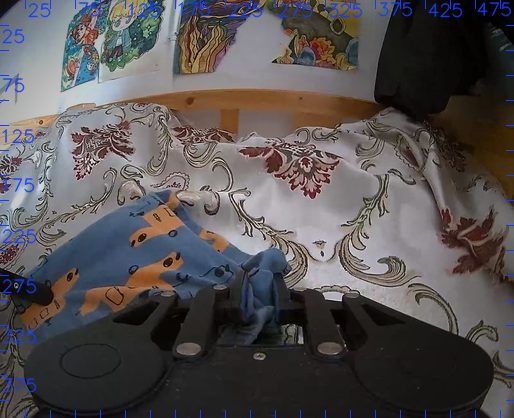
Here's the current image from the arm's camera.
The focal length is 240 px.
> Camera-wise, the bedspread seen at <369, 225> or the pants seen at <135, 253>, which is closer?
Of the bedspread seen at <369, 225> and the pants seen at <135, 253>, the camera is closer to the pants.
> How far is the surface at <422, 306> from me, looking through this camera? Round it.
The camera sees the surface at <422, 306> at a depth of 6 inches.
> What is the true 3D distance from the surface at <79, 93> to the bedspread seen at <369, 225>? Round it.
The distance of the surface at <79, 93> from the bedspread seen at <369, 225> is about 40 inches.
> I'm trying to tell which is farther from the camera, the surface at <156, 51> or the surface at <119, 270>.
Given the surface at <156, 51> and the surface at <119, 270>, the farther one from the lens is the surface at <156, 51>.
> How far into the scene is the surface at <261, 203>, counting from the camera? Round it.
The image puts the surface at <261, 203> at a depth of 12 inches.
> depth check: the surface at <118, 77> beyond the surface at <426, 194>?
yes
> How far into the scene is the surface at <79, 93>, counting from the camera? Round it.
The depth at the surface at <79, 93> is 24 inches.
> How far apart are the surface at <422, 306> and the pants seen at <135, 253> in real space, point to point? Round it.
The direct distance between the surface at <422, 306> and the pants seen at <135, 253> works out to 9 inches.
